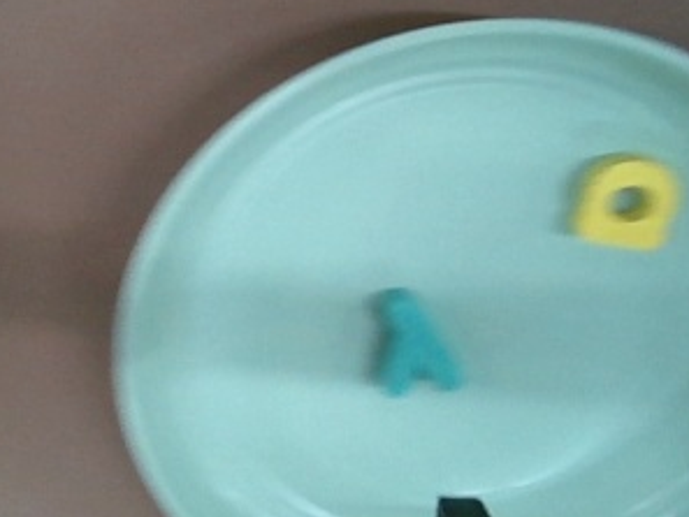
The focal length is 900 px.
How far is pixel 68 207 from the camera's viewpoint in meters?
0.252

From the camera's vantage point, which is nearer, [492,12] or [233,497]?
[492,12]

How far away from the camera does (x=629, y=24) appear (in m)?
0.238

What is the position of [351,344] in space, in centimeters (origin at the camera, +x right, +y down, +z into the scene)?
(0.1, 2.5, 27.1)

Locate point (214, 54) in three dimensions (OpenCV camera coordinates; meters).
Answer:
(-0.035, -0.055, 0.235)

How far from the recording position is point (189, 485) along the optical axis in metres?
0.273

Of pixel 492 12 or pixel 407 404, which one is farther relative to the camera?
pixel 407 404

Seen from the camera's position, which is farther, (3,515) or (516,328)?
(3,515)

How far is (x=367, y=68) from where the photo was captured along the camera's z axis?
220mm

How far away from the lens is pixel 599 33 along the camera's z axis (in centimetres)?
21.4

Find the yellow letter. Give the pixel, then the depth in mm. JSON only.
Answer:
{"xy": [627, 202], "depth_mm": 252}

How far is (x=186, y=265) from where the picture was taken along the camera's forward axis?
247mm

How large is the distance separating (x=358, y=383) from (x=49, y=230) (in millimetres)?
103

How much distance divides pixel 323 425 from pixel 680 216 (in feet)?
0.392

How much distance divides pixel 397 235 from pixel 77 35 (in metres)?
0.104

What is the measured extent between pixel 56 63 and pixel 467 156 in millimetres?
114

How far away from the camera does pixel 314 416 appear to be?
0.924 feet

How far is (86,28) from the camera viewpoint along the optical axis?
23.0cm
